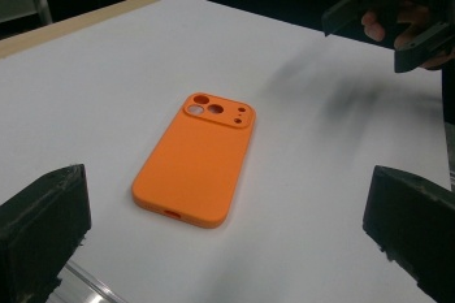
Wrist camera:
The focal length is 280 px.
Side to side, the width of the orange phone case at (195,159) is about 0.074 m.
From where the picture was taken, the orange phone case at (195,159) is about 0.237 m away.
